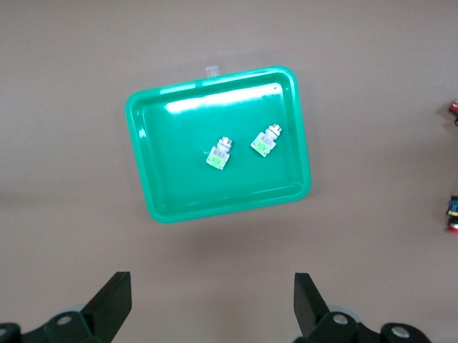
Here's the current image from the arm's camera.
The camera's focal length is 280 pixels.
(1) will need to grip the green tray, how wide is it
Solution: 0.330 metres
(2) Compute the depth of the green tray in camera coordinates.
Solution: 0.541 metres
